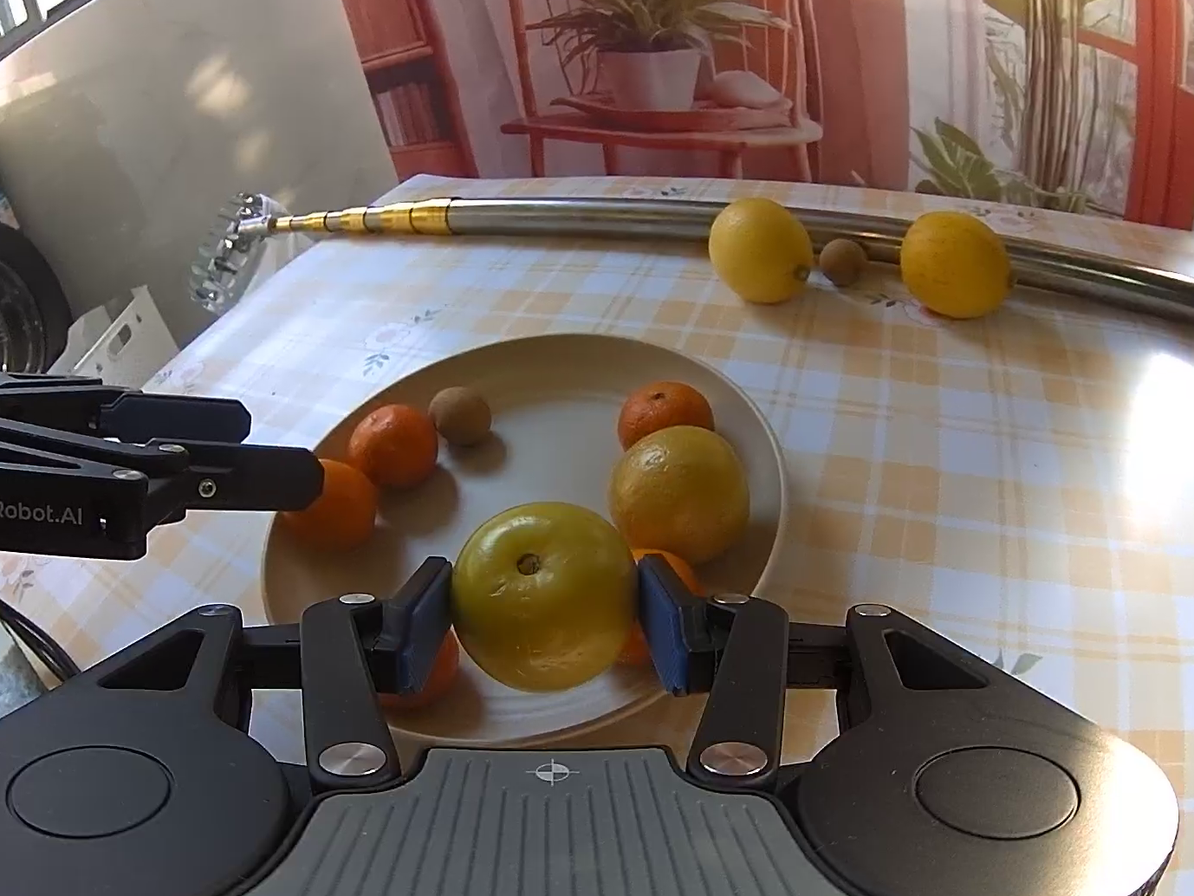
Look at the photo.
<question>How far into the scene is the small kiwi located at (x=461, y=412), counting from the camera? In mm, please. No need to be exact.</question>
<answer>I'd estimate 286mm.</answer>
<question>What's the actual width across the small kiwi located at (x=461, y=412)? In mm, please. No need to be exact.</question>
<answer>Best guess: 29mm.</answer>
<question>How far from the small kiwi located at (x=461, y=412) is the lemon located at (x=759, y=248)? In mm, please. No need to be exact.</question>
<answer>That's roughly 172mm.</answer>
